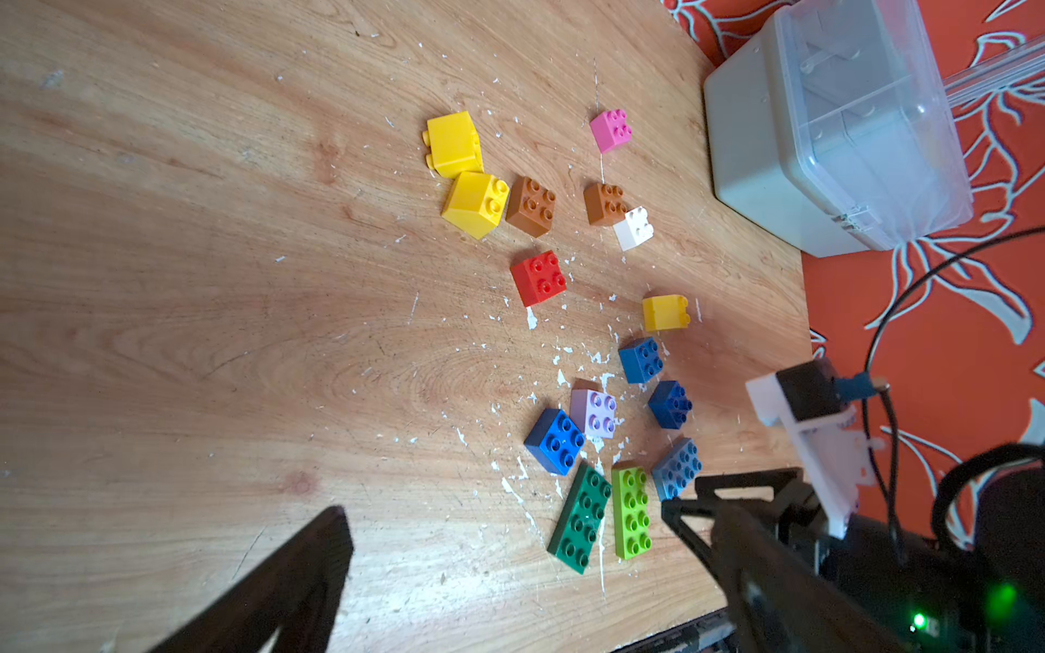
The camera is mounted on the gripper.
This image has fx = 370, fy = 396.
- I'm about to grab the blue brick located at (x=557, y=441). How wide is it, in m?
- Around 0.039 meters across.
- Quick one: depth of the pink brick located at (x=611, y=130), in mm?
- It's about 362 millimeters away.
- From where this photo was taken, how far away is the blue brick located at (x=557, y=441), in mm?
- Looks like 259 millimeters.
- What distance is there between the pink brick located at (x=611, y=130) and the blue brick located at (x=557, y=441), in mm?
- It's about 282 millimeters.
